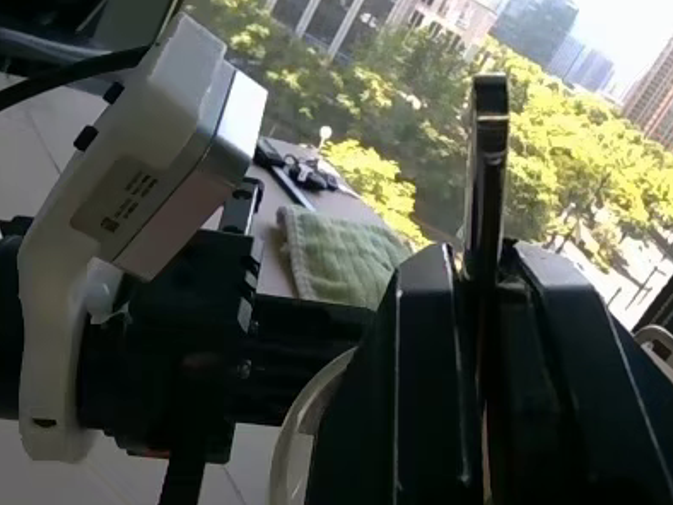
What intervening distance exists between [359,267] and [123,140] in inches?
17.95

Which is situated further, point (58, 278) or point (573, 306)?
point (58, 278)

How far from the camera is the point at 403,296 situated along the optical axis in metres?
0.08

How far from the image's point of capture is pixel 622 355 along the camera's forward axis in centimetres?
6.5

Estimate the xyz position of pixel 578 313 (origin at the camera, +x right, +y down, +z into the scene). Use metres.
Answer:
(0.025, 0.006, 0.069)

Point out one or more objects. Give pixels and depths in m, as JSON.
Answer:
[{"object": "silver spoon", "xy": [487, 164], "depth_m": 0.070}]

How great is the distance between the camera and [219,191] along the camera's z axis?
0.14m

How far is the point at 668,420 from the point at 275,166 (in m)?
0.70

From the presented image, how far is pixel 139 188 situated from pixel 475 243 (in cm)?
8.5

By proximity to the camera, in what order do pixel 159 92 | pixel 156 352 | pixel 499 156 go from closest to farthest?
pixel 499 156
pixel 159 92
pixel 156 352

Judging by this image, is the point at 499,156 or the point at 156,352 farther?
the point at 156,352

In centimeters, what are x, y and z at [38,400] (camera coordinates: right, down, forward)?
(-7.2, 3.6, 17.4)

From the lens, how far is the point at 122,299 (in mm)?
184

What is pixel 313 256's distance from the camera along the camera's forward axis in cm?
58.7

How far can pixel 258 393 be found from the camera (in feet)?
0.64

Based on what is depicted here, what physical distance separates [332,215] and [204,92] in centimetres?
51.7

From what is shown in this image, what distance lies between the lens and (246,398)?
193 millimetres

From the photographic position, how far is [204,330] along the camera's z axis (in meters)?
0.18
